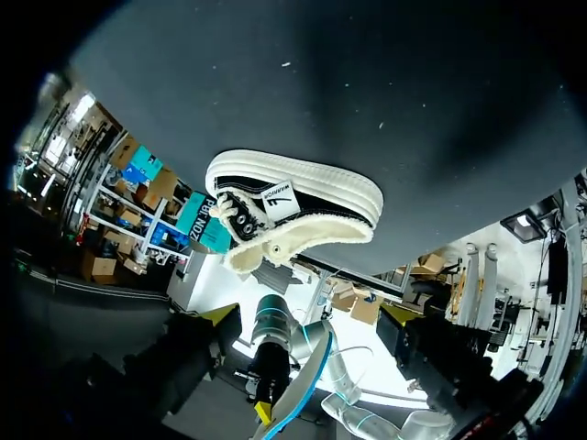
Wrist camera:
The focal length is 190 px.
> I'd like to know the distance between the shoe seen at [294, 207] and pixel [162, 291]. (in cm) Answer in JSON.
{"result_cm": 510.9}
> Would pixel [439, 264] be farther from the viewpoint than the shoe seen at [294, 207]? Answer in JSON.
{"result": true}
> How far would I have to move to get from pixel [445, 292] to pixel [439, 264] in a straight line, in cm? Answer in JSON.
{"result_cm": 63.9}
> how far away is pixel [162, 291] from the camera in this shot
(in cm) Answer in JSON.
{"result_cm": 360.9}
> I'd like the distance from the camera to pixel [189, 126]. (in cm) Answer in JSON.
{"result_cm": 19.6}
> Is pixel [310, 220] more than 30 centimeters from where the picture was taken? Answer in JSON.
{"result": false}
